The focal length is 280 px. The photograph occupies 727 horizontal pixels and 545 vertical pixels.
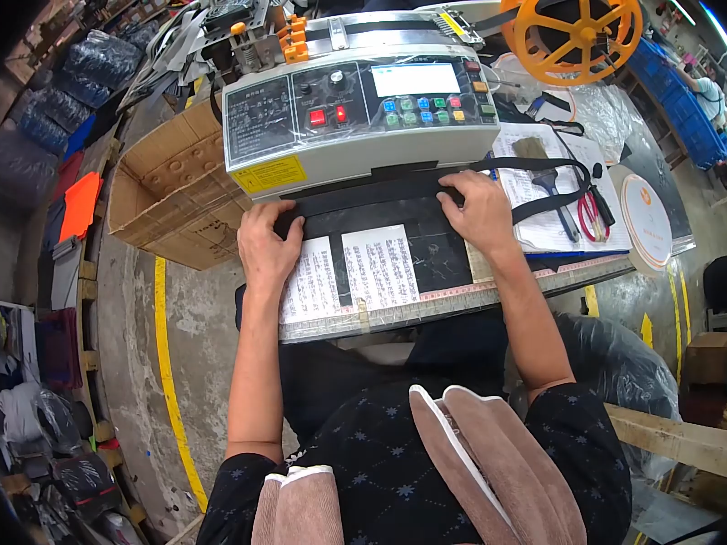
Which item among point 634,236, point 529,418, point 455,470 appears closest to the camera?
point 455,470

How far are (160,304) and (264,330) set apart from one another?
1.21m

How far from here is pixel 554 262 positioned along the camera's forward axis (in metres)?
0.41

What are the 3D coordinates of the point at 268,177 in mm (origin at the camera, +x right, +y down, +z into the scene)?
(-140, -141, 381)

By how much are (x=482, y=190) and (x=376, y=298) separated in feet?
0.73

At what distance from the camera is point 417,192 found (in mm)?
446

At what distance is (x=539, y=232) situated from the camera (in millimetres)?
410

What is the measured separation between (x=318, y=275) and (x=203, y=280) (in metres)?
1.03

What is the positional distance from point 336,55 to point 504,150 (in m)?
0.35

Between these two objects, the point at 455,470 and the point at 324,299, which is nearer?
the point at 455,470

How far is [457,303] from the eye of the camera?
0.41 meters

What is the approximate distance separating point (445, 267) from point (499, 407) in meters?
0.23

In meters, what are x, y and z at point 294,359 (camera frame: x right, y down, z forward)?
(-0.157, 0.196, 0.602)

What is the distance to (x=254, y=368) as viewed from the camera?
362 mm

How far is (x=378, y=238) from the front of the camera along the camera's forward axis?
43.8cm

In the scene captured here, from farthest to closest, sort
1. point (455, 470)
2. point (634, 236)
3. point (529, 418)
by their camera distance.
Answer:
1. point (634, 236)
2. point (529, 418)
3. point (455, 470)

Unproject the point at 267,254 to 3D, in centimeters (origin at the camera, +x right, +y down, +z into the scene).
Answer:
(-13.4, -2.5, 37.5)

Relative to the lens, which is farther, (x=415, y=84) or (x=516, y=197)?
(x=516, y=197)

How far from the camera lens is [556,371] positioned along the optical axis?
0.33 metres

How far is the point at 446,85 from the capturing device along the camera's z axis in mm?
324

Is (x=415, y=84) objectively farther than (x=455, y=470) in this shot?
Yes

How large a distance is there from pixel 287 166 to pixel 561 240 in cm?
47.1

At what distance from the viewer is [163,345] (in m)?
1.12
